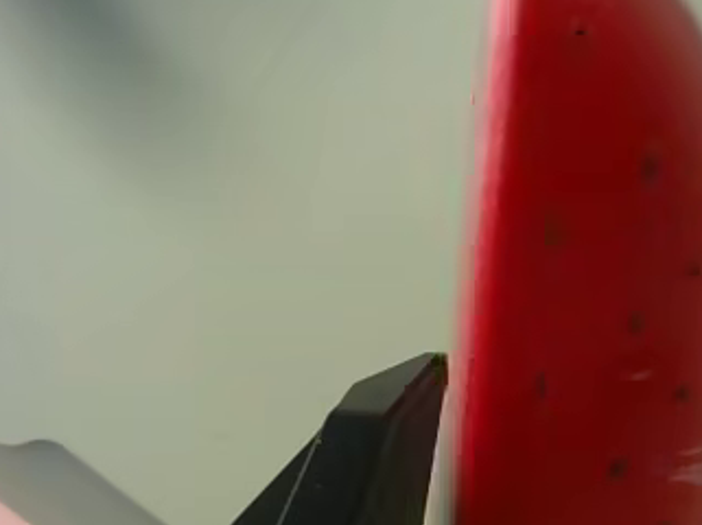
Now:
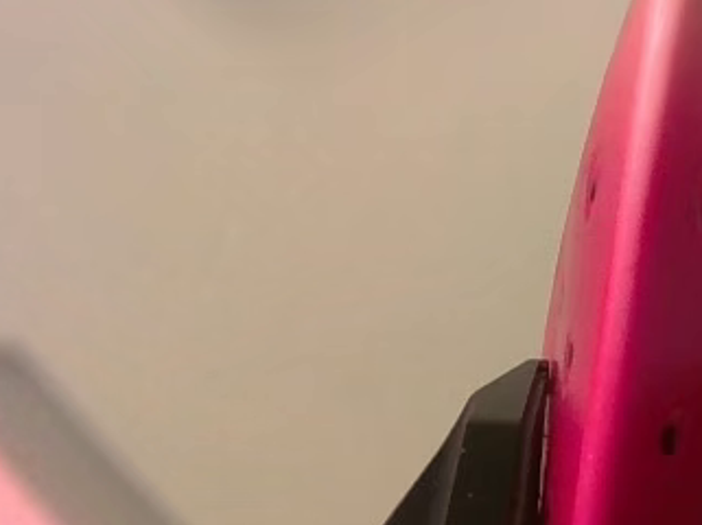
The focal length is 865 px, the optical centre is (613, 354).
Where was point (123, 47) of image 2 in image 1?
[78, 155]
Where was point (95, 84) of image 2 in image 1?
[59, 193]
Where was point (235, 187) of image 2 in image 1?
[202, 261]
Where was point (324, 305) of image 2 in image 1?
[303, 351]
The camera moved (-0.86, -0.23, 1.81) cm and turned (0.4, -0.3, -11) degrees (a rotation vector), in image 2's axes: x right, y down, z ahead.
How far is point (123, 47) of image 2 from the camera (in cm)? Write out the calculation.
Same point in image 1: (78, 155)
Lens distortion: too large to triangulate
Depth by eye ~ 17.7 cm
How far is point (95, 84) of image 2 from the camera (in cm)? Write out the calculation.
Same point in image 1: (59, 193)
Lens distortion: too large to triangulate
Depth by eye ~ 17.9 cm
